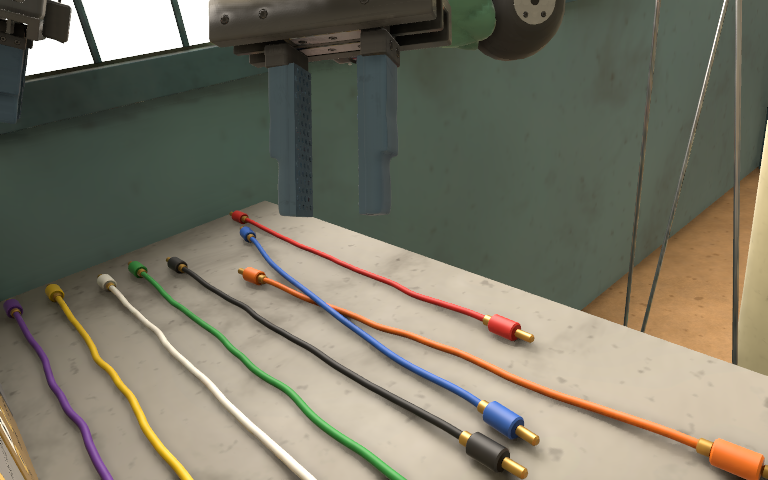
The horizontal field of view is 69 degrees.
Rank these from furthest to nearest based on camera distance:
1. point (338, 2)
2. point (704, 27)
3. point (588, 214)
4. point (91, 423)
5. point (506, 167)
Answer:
point (704, 27), point (588, 214), point (506, 167), point (91, 423), point (338, 2)

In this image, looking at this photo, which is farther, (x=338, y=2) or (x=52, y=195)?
(x=52, y=195)

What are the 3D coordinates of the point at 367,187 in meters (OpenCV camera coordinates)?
(-0.008, -0.024, 0.259)

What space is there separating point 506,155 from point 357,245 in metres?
0.791

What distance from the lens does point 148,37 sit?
0.763 m

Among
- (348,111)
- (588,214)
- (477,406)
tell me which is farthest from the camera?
(588,214)

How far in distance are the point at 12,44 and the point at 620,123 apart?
63.07 inches

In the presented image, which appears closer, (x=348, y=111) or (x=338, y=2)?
(x=338, y=2)

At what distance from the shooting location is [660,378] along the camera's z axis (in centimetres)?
39.5

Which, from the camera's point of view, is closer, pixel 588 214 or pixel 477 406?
pixel 477 406

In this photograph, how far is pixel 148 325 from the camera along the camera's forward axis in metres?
0.555

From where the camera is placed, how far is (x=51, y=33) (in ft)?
1.791

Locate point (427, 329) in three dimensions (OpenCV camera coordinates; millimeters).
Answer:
(38, 79, 490)

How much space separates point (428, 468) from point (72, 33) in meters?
0.684

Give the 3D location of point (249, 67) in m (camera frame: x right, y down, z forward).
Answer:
(-0.199, -0.255, 0.821)

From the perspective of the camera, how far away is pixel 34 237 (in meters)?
0.728

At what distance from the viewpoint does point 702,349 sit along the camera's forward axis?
5.104 feet

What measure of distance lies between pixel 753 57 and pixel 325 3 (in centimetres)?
268.4

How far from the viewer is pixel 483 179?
1.320 meters

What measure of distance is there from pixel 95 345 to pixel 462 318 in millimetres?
358

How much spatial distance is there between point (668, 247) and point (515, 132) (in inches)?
43.30

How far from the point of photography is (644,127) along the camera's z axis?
0.734 m

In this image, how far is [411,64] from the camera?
42.89 inches
